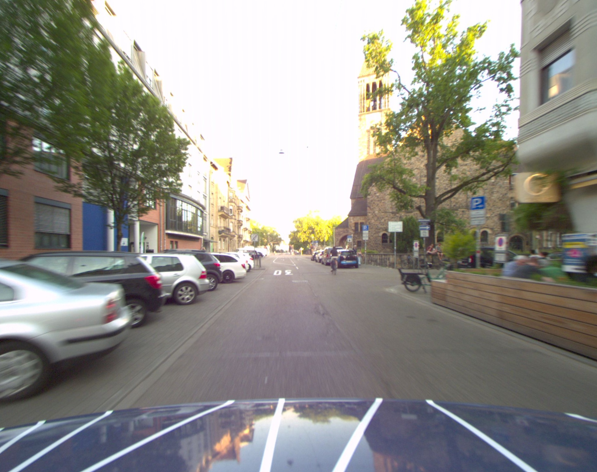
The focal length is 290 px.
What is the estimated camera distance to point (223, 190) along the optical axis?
5293cm

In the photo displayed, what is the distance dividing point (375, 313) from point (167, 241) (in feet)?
85.1

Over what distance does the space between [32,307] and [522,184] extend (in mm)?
11034

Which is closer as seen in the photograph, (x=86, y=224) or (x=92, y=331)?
(x=92, y=331)

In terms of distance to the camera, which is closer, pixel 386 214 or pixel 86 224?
pixel 86 224

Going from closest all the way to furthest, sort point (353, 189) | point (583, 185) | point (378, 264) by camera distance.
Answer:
point (583, 185), point (378, 264), point (353, 189)

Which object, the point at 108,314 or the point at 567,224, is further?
the point at 567,224

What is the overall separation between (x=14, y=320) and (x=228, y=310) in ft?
18.3

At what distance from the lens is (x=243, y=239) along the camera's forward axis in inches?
2920

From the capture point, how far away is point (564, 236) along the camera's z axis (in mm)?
8441

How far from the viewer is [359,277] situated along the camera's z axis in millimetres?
16476

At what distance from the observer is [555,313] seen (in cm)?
424

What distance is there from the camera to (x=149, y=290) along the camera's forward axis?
5.45 meters

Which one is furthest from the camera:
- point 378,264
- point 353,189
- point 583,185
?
point 353,189

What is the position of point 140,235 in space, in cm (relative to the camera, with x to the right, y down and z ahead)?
(-1508, 1, 2642)

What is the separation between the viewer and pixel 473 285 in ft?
20.1

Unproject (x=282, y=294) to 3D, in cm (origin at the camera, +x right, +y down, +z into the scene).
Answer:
(-66, 220, 1055)

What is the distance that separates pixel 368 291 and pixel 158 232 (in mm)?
22526

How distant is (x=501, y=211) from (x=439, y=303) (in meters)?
35.4

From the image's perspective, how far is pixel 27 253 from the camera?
12.6m

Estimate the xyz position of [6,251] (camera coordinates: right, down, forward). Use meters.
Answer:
(-12.61, 0.66, 11.57)

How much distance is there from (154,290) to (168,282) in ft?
6.39

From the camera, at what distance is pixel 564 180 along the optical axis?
28.3ft
